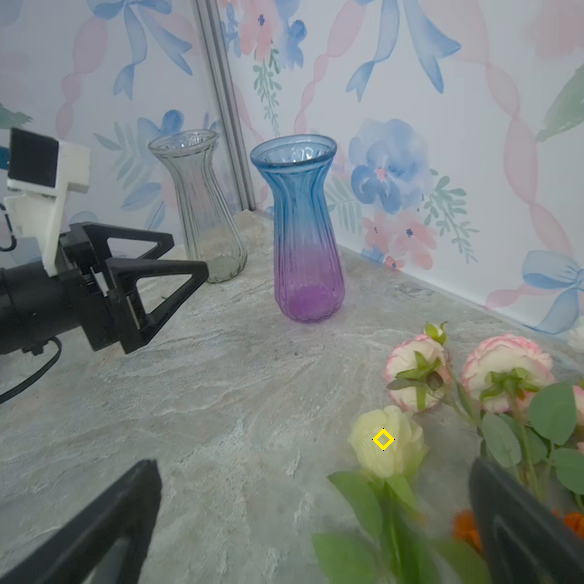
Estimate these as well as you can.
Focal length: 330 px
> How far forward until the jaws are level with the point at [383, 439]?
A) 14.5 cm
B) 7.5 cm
A
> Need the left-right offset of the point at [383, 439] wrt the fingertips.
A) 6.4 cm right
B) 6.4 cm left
A
